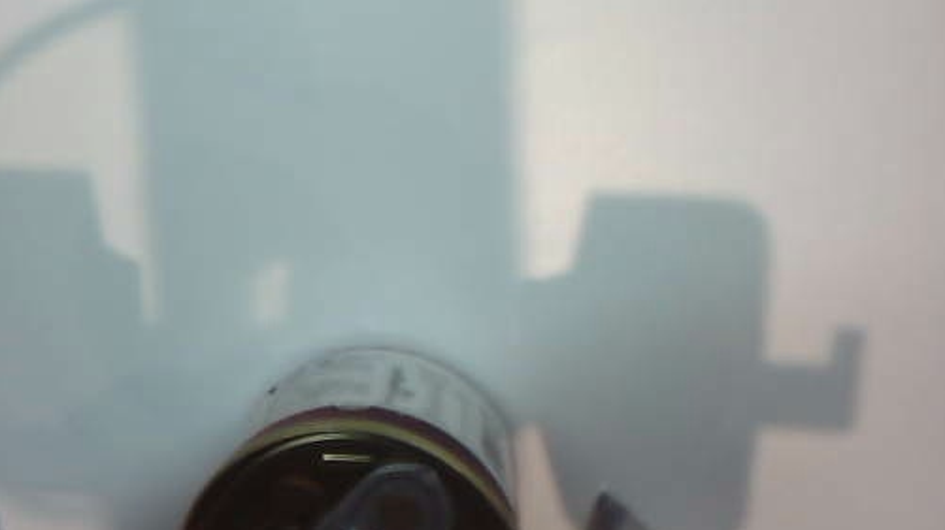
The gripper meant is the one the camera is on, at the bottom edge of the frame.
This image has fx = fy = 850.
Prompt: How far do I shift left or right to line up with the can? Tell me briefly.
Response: Estimate: 0.014 m right.

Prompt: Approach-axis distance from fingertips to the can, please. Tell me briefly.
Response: Around 0.019 m to go.

